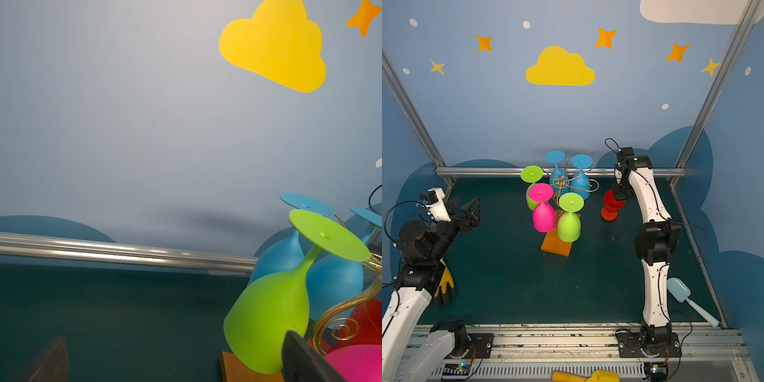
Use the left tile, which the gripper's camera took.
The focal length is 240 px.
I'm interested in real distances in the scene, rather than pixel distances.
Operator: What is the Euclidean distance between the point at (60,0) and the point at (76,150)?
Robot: About 0.212 meters
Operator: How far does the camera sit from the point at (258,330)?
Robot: About 0.242 meters
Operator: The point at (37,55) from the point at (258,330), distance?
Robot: About 0.466 meters
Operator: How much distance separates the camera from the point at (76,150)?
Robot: About 0.444 meters
